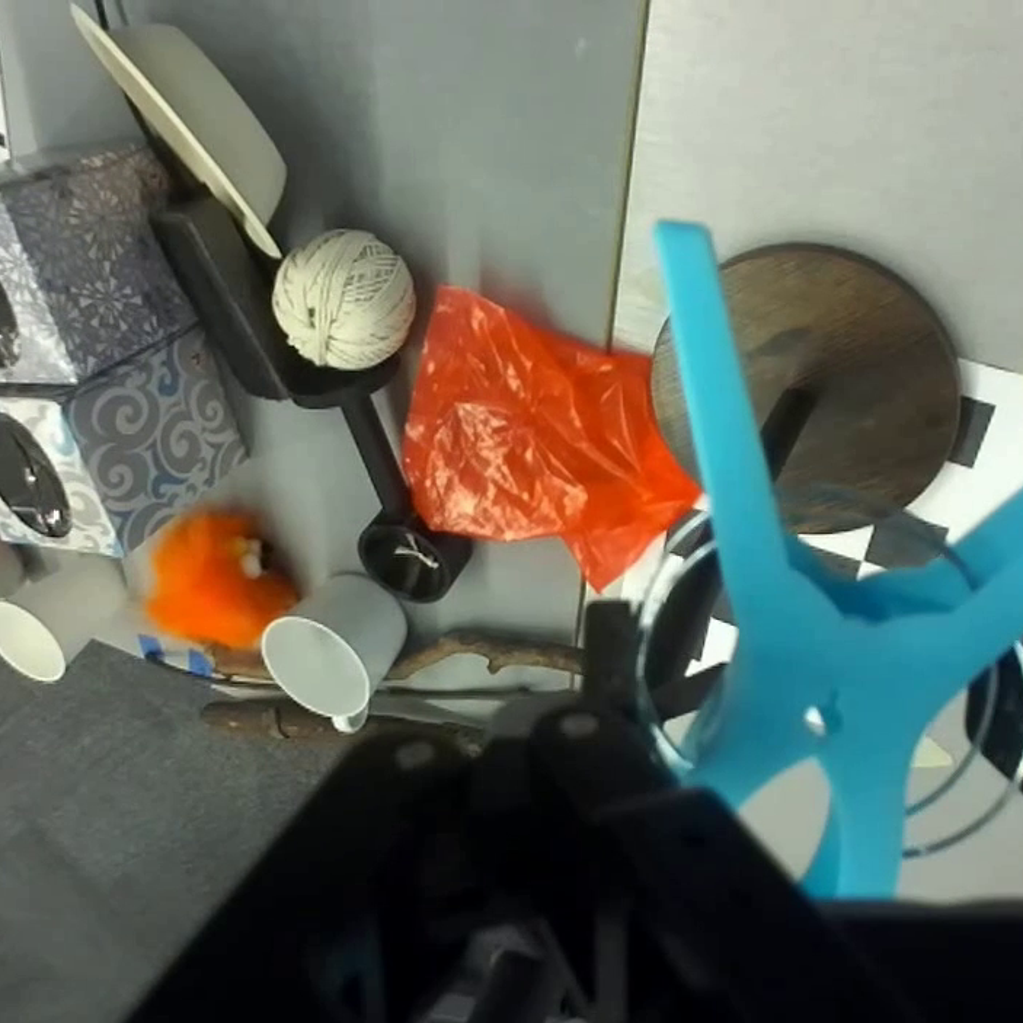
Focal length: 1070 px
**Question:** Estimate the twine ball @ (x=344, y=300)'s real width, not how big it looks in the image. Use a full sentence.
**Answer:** The real-world width of the twine ball @ (x=344, y=300) is close to 8.0 centimetres.

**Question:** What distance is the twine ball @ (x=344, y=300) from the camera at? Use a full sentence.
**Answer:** The distance from the camera to the twine ball @ (x=344, y=300) is 60.5 centimetres.

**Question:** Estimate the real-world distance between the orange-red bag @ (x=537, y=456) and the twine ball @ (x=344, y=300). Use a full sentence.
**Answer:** The actual distance between the orange-red bag @ (x=537, y=456) and the twine ball @ (x=344, y=300) is close to 14.7 centimetres.

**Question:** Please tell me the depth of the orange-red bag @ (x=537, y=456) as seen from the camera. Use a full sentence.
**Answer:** From the viewpoint of this photo, the orange-red bag @ (x=537, y=456) is 66.0 centimetres away.

